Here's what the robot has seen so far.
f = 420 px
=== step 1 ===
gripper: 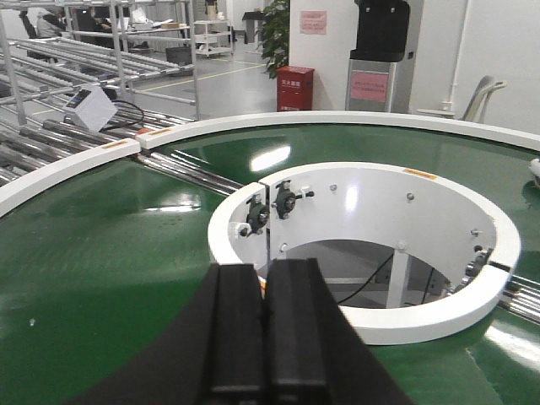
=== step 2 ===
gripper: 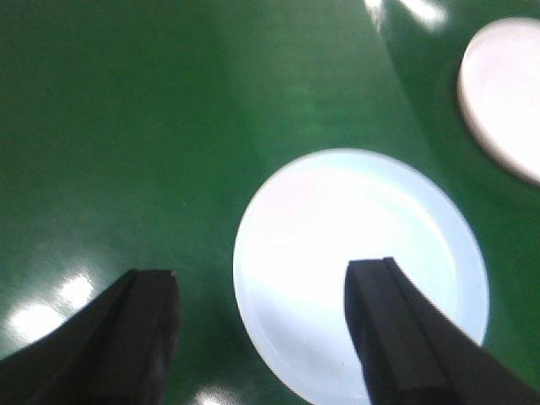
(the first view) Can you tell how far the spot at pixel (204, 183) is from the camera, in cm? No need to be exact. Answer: 109
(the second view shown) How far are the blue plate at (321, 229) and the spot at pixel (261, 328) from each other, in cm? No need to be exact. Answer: 9
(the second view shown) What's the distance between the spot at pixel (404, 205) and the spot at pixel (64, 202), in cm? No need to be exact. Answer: 26
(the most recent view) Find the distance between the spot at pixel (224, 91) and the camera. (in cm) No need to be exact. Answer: 35
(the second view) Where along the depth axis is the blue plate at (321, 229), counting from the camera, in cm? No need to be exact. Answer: 32
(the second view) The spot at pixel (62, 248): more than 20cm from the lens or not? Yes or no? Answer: yes
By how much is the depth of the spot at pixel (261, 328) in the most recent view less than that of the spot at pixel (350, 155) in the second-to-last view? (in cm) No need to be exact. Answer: 99
